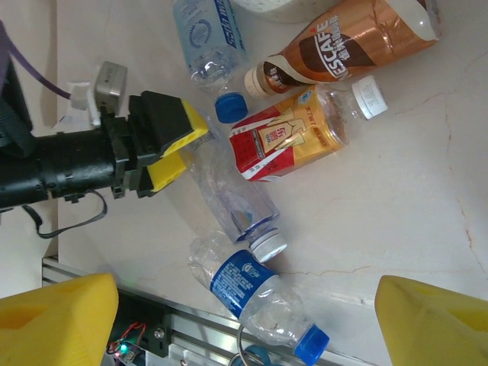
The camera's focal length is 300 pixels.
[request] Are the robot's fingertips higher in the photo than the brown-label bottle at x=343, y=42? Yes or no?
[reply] No.
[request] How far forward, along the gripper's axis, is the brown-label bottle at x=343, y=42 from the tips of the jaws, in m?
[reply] I'd say 0.172 m.
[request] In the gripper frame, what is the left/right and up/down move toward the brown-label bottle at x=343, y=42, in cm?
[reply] Shift 7.1 cm right and 6.6 cm up.
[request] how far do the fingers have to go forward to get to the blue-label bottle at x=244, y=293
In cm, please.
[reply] The blue-label bottle at x=244, y=293 is 12.7 cm ahead.
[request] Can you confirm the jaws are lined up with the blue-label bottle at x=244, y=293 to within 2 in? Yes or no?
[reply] no
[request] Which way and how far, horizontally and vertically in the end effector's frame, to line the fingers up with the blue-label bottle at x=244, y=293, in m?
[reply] Move 0.001 m left and 0.138 m down.
